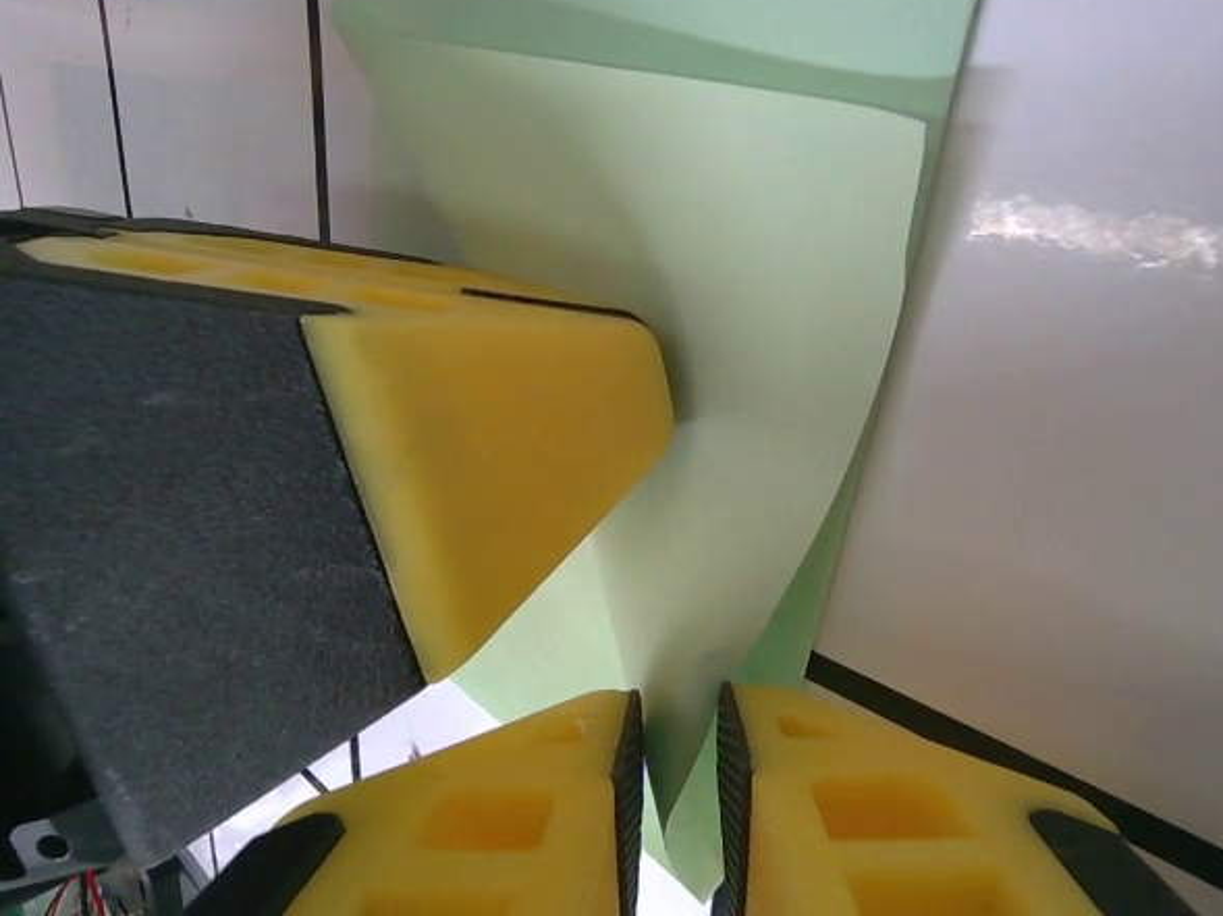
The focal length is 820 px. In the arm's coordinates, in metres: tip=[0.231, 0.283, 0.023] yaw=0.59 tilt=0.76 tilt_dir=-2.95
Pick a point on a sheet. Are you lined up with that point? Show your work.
Sheet: pixel (725, 333)
Spot straight below the gripper: (748, 684)
Error right in the image ≈ -0.002 m
Error up in the image ≈ 0.044 m
Image right, in the arm's axes = (cos(yaw), sin(yaw)) = (cos(0.59), sin(0.59)) = (0.831, 0.556)
Image up, in the arm's axes = (-sin(yaw), cos(yaw)) = (-0.556, 0.831)
Move = error right · image right + error up · image up = -0.002 · (0.831, 0.556) + 0.044 · (-0.556, 0.831) = (-0.026, 0.035) m
Target = tip + move = (0.231, 0.283) + (-0.026, 0.035) = (0.205, 0.318) m
Distance to move = √((-0.026)² + 0.035²) = 0.044 m
Lined up (within 0.02 m)? 0.044 ≥ 0.02, so no
